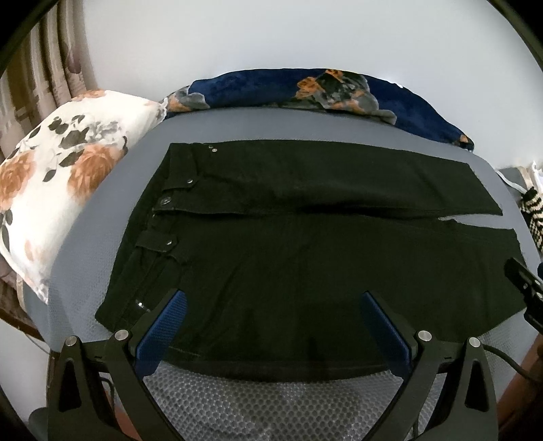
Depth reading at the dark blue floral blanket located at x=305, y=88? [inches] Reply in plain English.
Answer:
The dark blue floral blanket located at x=305, y=88 sits about 17.7 inches away.
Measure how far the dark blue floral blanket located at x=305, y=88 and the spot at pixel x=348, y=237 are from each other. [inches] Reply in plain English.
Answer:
16.8 inches or so.
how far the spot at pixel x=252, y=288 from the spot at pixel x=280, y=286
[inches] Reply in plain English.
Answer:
About 1.2 inches.
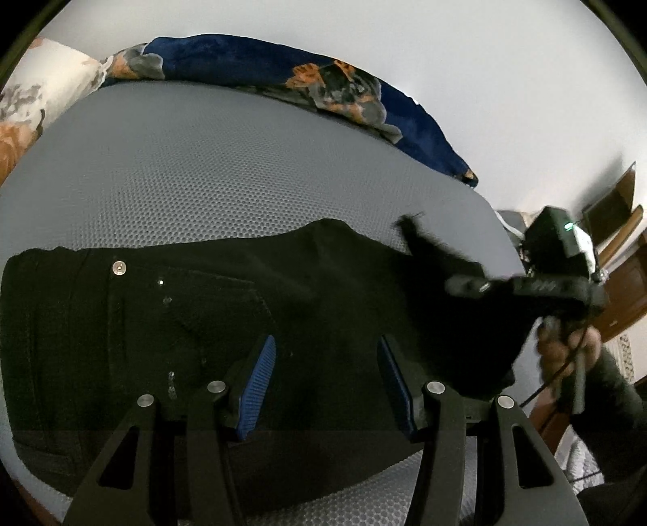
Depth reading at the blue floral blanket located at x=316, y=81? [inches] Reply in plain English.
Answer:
The blue floral blanket located at x=316, y=81 sits about 14.9 inches away.
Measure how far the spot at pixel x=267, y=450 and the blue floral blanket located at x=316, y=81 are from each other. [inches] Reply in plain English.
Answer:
21.5 inches or so.
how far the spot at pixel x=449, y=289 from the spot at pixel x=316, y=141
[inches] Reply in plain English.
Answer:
About 12.0 inches.
